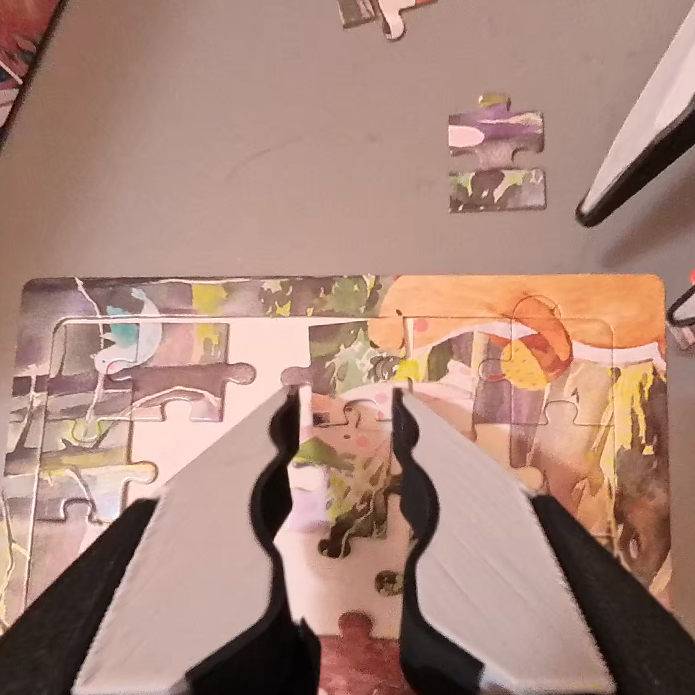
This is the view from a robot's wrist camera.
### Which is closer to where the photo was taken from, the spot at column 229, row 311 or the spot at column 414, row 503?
The spot at column 414, row 503.

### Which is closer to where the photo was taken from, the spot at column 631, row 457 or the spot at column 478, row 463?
The spot at column 478, row 463.

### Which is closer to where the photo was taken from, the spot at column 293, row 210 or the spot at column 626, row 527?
The spot at column 626, row 527.

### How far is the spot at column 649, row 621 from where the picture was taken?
~6.4 centimeters.

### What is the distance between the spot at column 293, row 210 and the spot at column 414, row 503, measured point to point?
~11.9 centimeters.

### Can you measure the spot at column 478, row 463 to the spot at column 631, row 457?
~7.9 centimeters.

